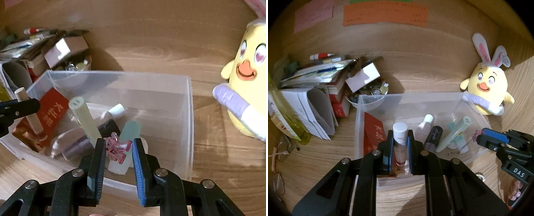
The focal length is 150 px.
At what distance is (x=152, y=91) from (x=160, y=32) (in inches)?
4.90

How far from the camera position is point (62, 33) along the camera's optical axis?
0.906 feet

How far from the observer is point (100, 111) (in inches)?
10.96

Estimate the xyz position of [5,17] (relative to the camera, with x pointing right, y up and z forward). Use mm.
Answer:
(-395, 294, 296)

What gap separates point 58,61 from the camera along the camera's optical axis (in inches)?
11.07

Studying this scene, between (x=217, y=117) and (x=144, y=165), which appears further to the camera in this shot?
(x=217, y=117)

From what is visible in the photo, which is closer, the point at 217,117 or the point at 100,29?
the point at 217,117

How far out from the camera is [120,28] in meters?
0.28

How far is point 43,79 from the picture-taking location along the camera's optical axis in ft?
0.82

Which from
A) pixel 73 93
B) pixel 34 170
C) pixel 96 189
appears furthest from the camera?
pixel 73 93

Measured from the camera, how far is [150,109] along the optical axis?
266mm

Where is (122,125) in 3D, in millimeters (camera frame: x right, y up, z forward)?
(-16, -29, 249)

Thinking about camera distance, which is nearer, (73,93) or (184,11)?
(184,11)

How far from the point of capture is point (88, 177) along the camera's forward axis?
0.07 m

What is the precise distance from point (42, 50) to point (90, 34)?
0.371 ft

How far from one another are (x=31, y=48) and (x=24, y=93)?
15.1cm

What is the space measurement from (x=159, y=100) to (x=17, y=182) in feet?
0.90

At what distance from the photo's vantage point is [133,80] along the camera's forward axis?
0.758 feet

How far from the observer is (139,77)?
0.734 feet

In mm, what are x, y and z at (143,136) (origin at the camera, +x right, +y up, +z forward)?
(16, -44, 233)

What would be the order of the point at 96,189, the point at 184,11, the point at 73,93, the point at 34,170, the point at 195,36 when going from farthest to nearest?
1. the point at 73,93
2. the point at 195,36
3. the point at 184,11
4. the point at 34,170
5. the point at 96,189

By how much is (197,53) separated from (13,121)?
31.8 cm

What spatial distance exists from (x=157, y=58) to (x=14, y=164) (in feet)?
1.15
